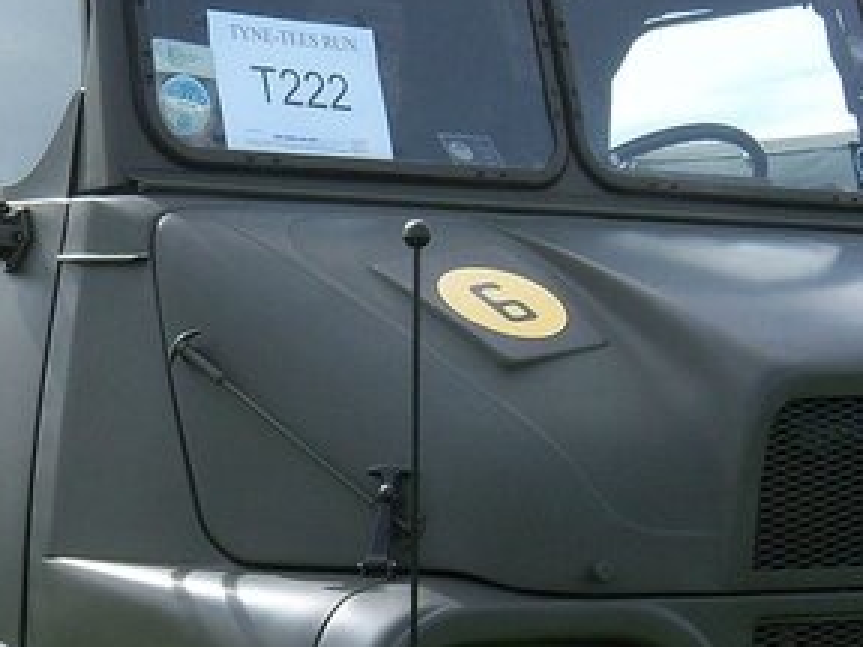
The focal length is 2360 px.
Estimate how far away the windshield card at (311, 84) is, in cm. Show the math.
Edge pixels: (214, 84), (382, 84)
Actual size ≈ 30.6 cm
Size in the image = 382 - 214 = 168 px
Distance from the camera = focal length · actual size / size in the image = 2360 · 30.6 / 168 = 429.9 cm
